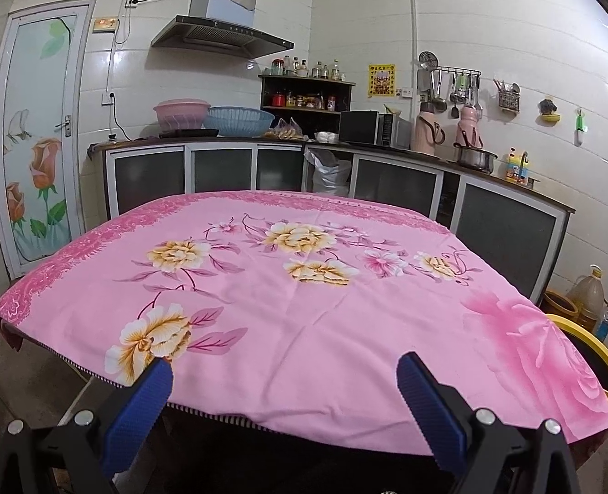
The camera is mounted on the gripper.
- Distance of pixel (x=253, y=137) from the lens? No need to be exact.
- 170 cm
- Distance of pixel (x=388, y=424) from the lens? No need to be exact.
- 15 cm
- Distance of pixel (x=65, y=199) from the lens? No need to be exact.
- 138 cm
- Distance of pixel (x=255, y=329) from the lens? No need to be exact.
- 23 cm
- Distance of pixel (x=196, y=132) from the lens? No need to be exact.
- 145 cm
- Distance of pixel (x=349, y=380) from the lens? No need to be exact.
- 19 cm
